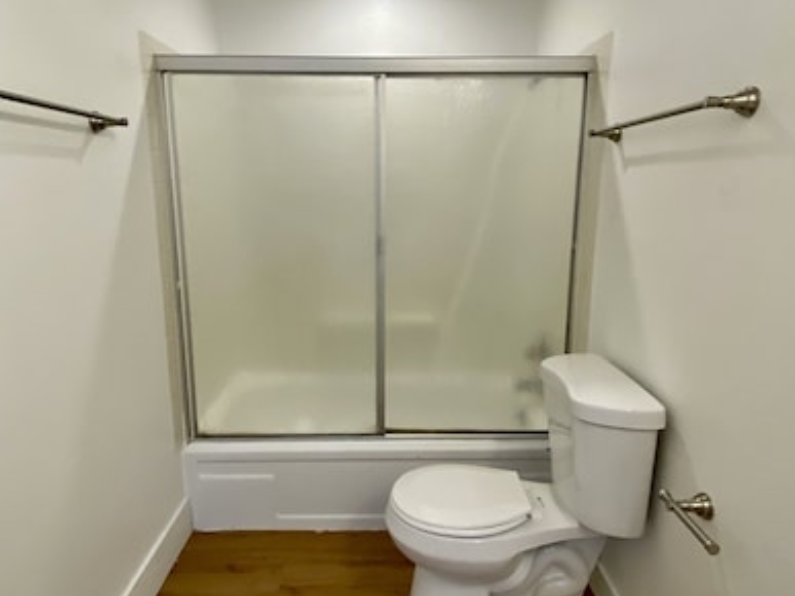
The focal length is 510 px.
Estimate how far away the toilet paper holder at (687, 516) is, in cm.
110.7
